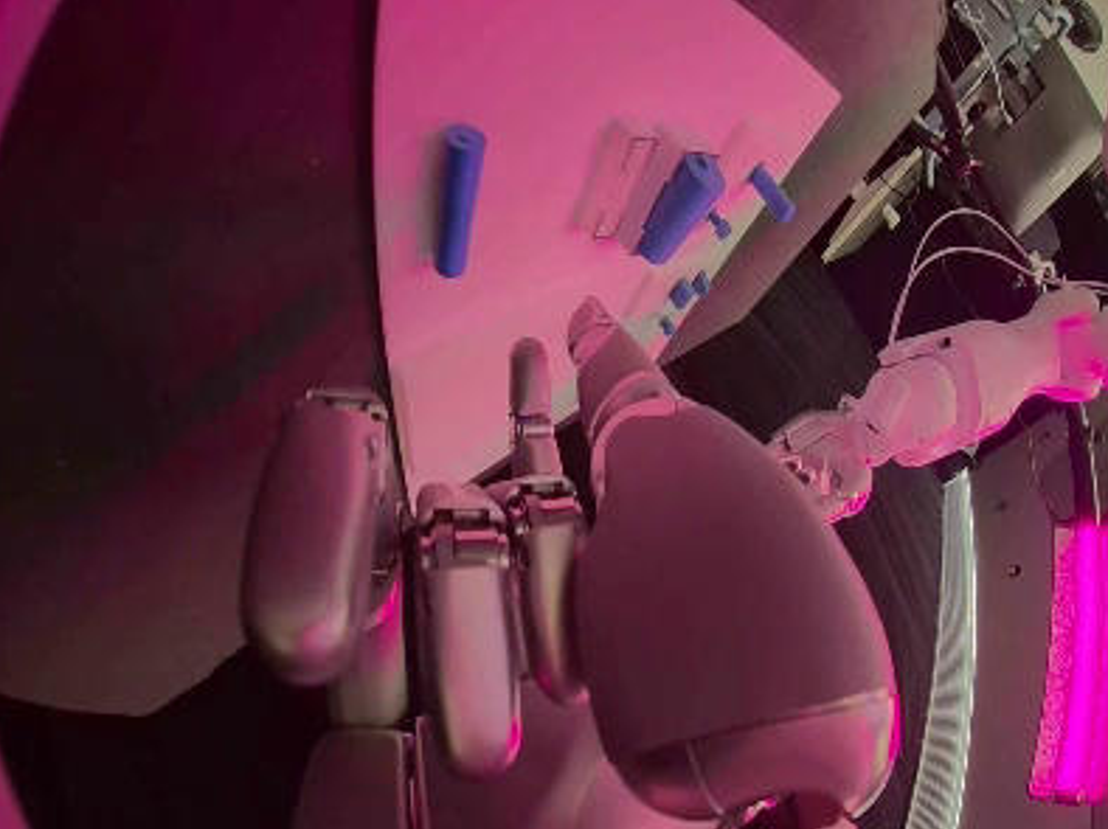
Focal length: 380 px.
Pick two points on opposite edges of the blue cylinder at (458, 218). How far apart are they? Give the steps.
Real span ≈ 4.8 cm
Edges: (453, 277), (466, 129)
Apparent span = sqrt((466 - 453)^2 + (277 - 129)^2) = 149 px
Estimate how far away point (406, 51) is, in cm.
7.6
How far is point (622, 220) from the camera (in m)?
0.20
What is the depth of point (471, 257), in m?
0.16
